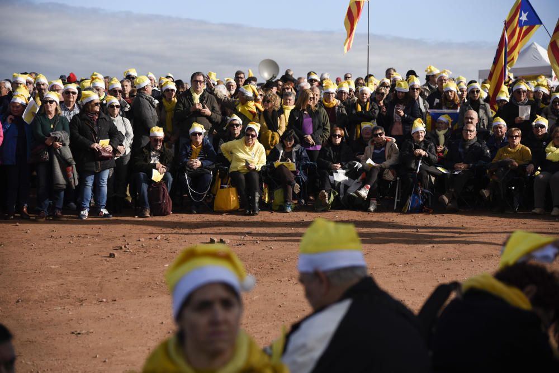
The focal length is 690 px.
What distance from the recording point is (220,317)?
8.27 feet

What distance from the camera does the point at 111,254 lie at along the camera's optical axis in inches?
380

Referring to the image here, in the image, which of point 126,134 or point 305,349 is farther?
point 126,134

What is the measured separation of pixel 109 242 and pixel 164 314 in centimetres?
410

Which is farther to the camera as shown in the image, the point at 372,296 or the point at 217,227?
the point at 217,227

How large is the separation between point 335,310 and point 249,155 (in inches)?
424

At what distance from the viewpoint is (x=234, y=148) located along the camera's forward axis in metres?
13.8

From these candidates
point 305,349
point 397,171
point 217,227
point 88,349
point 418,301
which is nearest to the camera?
point 305,349

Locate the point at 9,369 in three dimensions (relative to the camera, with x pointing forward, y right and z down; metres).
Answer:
(3.23, -1.27, 0.86)

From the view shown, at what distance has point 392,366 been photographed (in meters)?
2.87

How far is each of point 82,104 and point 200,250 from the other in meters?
11.0

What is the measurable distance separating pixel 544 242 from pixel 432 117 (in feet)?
40.7

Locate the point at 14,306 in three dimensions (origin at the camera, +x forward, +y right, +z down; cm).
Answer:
(729, -281, 127)

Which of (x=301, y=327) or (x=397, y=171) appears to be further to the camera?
(x=397, y=171)

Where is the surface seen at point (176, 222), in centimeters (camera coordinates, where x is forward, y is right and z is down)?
(1259, -189, 65)

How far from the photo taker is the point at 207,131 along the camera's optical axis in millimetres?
14422

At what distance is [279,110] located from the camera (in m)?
14.7

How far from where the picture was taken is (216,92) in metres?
16.0

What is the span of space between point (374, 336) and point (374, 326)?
0.05 m

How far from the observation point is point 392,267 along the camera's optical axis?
8.73 m

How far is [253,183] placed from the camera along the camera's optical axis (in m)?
13.5

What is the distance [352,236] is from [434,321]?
33.0 inches

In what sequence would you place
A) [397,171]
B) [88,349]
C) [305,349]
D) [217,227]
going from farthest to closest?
[397,171] > [217,227] > [88,349] > [305,349]
